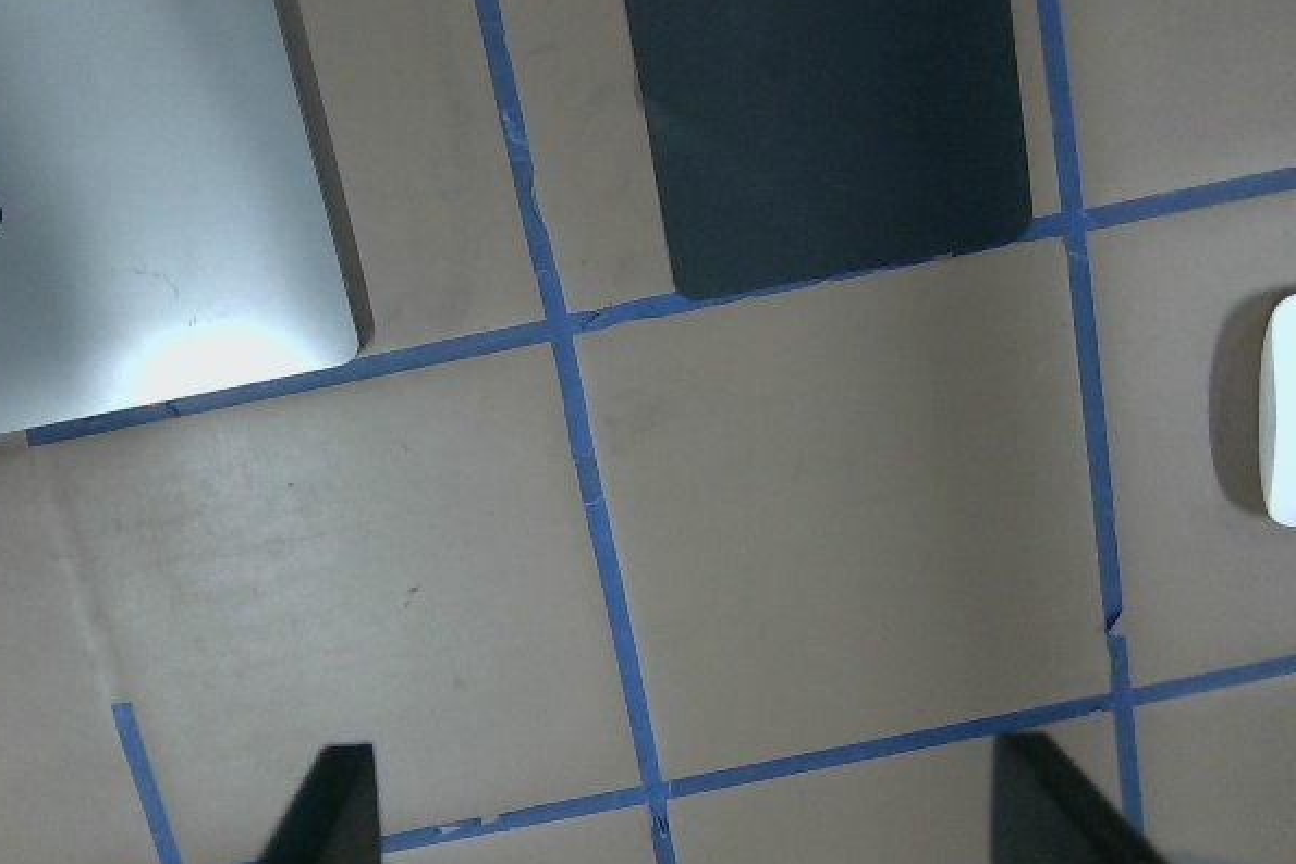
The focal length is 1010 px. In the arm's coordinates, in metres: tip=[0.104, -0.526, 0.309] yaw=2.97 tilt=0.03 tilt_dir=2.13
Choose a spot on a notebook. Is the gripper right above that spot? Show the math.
Notebook: pixel (99, 179)
Spot straight below the gripper: (619, 433)
Offset right in the image ≈ -0.221 m
Offset up in the image ≈ 0.120 m
Image right, in the arm's axes = (cos(yaw), sin(yaw)) = (cos(2.97), sin(2.97)) = (-0.985, 0.171)
Image up, in the arm's axes = (-sin(yaw), cos(yaw)) = (-0.171, -0.985)
Move = offset right × image right + offset up × image up = -0.221 × (-0.985, 0.171) + 0.120 × (-0.171, -0.985) = (0.197, -0.156) m
Goal = tip + move = (0.104, -0.526) + (0.197, -0.156) = (0.301, -0.682) m
Length of the move = √(0.197² + (-0.156)²) = 0.251 m
Lined up (within 0.02 m)? 0.251 ≥ 0.02, so no
